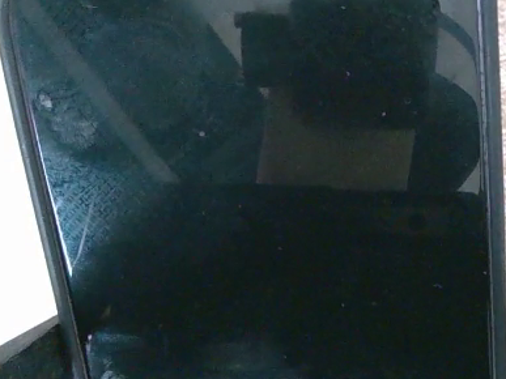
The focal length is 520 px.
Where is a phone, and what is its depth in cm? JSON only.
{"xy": [255, 90], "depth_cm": 7.7}
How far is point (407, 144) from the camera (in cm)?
7.9
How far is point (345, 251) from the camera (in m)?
0.083
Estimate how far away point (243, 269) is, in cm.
8.4
